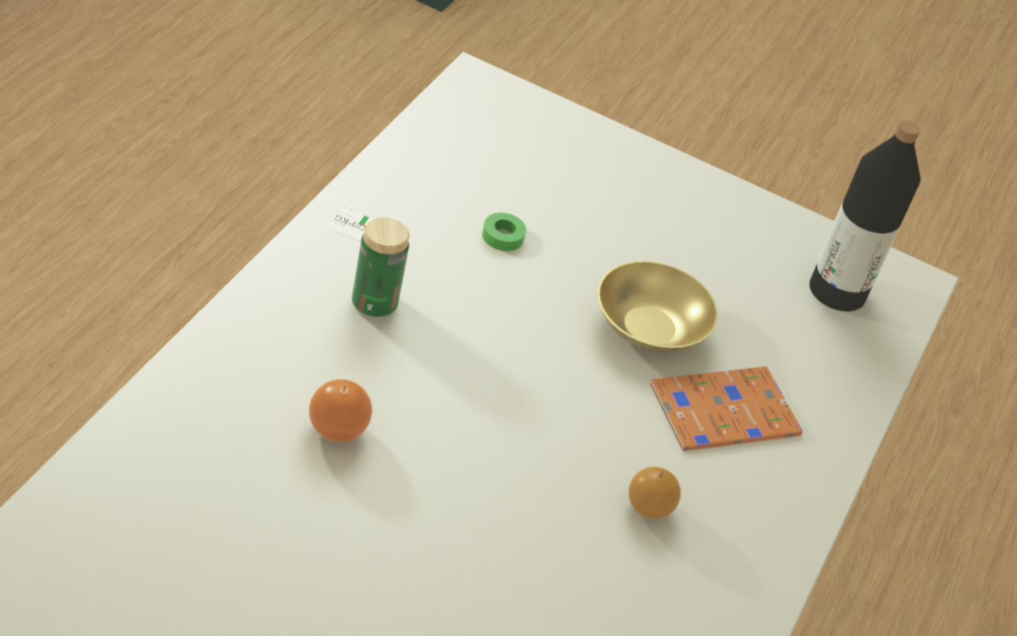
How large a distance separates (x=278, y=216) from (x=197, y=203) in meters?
0.179

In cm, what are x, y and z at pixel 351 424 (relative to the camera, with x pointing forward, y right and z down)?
(208.8, -19.3, 13.2)

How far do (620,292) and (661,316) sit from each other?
0.221ft

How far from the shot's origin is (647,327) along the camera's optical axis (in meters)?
2.380

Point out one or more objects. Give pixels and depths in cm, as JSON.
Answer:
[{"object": "book", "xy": [725, 408], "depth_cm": 228.7}, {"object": "bowl", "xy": [656, 306], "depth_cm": 241.4}]

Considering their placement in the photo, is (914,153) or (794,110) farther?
(794,110)

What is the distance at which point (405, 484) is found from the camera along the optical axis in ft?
6.896

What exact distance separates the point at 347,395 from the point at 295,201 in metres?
1.754

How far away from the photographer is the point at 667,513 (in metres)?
2.111

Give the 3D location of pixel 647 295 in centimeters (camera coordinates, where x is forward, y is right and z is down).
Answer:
(241.9, 19.9, -3.2)

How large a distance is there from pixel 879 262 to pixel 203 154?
1.890 meters

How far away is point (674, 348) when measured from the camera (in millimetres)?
2301

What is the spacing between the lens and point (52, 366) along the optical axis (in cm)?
331.0

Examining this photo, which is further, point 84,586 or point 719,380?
point 719,380

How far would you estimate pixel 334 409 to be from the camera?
2.082m

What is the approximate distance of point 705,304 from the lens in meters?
2.389

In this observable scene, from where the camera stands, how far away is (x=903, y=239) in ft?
13.425

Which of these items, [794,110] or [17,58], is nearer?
[17,58]
